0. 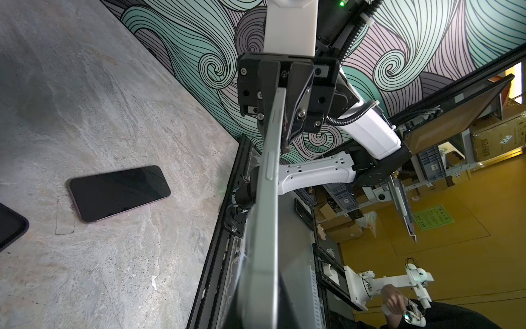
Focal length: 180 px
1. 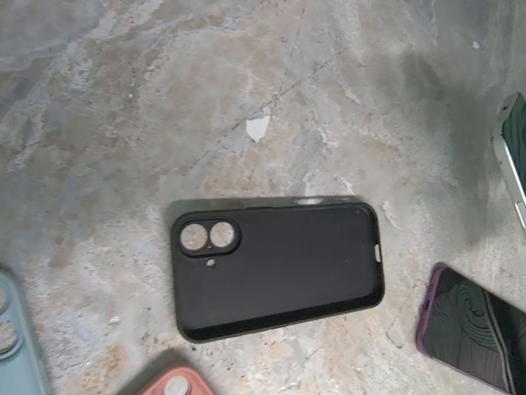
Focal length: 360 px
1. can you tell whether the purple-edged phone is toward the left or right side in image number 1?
right
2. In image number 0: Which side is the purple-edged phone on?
left
